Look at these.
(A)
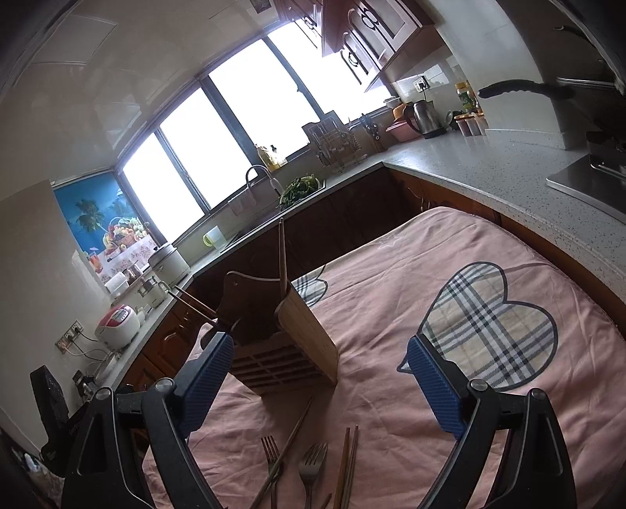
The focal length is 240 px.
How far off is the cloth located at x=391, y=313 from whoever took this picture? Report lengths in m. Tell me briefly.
Close to 0.35 meters.
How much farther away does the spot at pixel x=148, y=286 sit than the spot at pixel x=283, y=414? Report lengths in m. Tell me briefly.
Around 1.07 meters deeper.
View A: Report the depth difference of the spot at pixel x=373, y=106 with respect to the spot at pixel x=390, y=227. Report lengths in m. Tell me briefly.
It's 0.28 meters farther away.
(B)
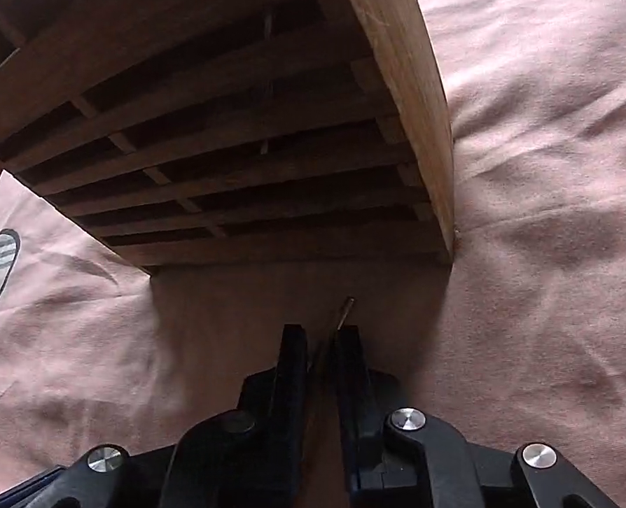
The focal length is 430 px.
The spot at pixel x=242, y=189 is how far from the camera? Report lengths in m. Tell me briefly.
Depth: 0.12 meters.
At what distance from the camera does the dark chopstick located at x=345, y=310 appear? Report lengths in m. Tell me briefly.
Around 0.14 meters.
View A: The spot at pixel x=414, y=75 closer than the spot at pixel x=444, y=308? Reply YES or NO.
NO
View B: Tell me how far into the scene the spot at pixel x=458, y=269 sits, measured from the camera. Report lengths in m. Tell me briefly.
Close to 0.13 meters.
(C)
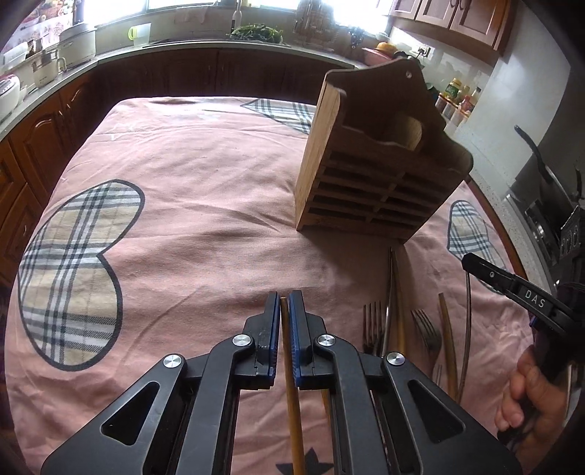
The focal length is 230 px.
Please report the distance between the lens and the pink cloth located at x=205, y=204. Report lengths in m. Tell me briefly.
It's about 0.21 meters away.
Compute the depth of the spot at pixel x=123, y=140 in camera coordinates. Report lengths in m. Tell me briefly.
Roughly 0.25 meters from the viewpoint.
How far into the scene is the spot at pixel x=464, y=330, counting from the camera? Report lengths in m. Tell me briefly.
The spot at pixel x=464, y=330 sits about 0.19 meters away.
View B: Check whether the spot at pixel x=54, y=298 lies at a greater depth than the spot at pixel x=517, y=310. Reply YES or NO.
YES
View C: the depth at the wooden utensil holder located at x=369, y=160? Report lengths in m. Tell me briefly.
It's about 0.16 meters away.
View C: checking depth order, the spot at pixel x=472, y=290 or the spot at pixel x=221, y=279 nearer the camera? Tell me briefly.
The spot at pixel x=221, y=279 is closest.
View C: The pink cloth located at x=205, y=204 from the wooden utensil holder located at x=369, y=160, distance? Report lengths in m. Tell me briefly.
approx 0.16 meters
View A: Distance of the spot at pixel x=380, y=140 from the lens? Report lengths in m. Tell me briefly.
The spot at pixel x=380, y=140 sits about 1.43 meters away.
